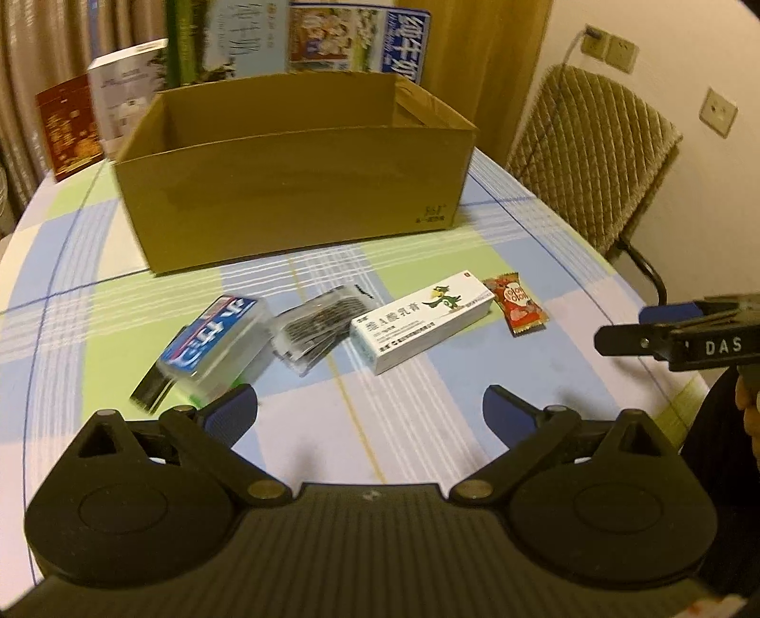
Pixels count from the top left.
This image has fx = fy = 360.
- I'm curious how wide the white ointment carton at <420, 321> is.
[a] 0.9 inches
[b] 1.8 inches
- [b]
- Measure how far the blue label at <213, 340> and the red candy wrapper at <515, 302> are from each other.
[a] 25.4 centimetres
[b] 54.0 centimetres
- [a]
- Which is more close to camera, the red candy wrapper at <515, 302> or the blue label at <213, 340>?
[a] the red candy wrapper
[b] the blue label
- [b]
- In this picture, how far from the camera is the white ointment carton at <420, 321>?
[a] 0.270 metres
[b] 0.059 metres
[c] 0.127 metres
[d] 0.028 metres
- [a]
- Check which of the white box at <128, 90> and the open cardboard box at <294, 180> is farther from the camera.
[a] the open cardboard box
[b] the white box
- [b]
